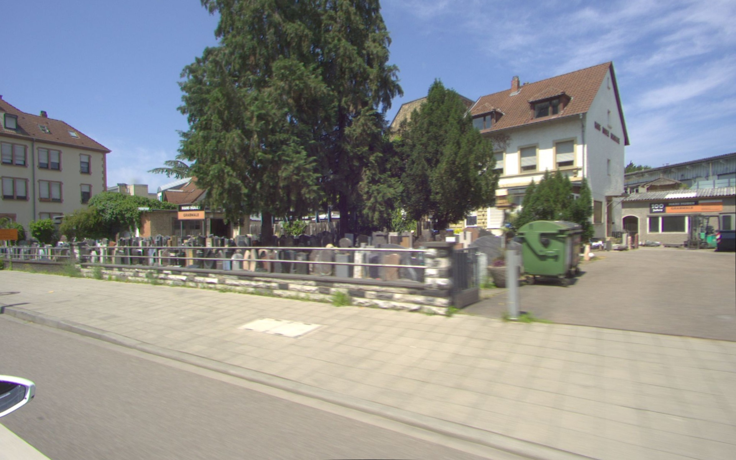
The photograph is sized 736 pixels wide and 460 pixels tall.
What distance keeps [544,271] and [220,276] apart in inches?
300

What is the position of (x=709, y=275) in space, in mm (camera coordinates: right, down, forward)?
(9146, 985, 10098)

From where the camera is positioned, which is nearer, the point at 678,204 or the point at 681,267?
the point at 681,267

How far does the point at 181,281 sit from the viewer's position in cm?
991

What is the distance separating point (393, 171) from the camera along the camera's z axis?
19.0 m

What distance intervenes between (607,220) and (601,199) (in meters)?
2.00

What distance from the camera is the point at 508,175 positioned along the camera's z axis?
26.3 metres

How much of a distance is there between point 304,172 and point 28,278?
10.1 m

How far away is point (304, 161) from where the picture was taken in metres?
12.9

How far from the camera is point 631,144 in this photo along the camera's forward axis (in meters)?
30.7

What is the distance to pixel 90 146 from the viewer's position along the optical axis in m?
44.1

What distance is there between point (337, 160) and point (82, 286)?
10792 millimetres

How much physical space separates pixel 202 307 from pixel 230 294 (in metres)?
1.23

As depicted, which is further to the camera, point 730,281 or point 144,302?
point 730,281

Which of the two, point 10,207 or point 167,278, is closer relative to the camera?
point 167,278

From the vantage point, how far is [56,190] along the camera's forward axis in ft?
136

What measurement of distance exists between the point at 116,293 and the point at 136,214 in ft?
85.6

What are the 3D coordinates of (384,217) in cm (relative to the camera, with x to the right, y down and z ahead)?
(73, -86, 1732)

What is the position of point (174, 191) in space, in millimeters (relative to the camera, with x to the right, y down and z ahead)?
(-28577, -6469, 55363)

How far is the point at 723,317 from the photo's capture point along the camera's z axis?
5608 mm

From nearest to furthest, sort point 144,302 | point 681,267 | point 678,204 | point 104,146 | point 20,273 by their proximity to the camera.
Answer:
1. point 144,302
2. point 681,267
3. point 20,273
4. point 678,204
5. point 104,146

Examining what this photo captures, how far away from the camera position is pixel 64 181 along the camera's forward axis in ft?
138

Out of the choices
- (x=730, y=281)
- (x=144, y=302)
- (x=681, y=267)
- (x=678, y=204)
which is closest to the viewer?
(x=144, y=302)
